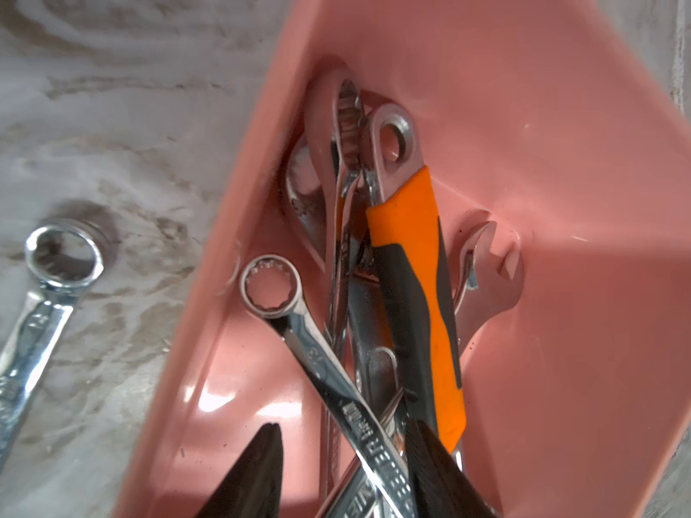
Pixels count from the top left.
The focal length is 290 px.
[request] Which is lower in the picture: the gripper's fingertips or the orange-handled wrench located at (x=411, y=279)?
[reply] the gripper's fingertips
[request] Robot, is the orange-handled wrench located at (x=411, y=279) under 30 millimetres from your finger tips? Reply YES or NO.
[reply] NO
